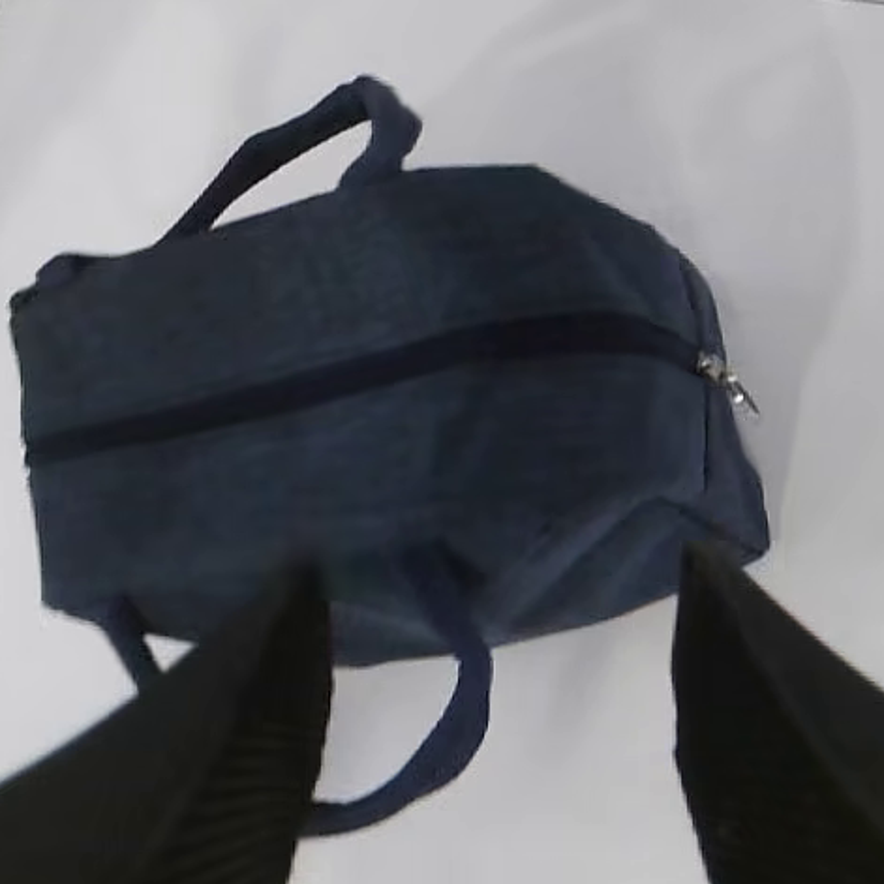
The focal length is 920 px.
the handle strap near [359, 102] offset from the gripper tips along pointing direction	21.9cm
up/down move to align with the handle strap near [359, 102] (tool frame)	4.1cm up
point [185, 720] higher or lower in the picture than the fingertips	lower
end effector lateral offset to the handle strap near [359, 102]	4.0cm left
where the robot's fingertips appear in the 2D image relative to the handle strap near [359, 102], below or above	below
